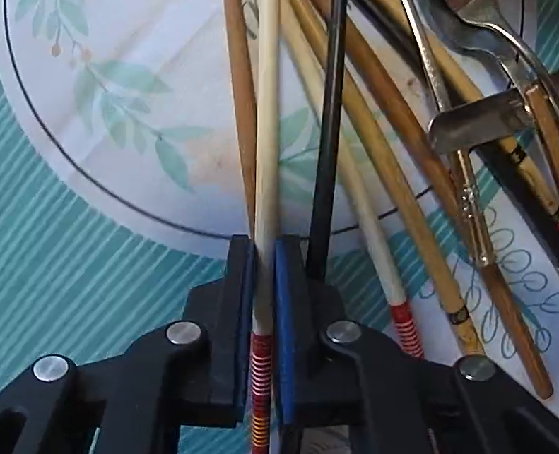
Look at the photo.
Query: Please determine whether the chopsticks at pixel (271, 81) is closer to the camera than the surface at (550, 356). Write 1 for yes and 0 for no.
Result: 1
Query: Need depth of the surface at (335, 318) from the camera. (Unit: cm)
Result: ~10 cm
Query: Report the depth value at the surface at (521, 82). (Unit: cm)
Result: ~12 cm
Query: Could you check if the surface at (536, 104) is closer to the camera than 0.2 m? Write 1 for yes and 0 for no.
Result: 1
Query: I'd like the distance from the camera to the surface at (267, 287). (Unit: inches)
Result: ~5 in
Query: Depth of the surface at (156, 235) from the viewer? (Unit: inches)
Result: ~5 in
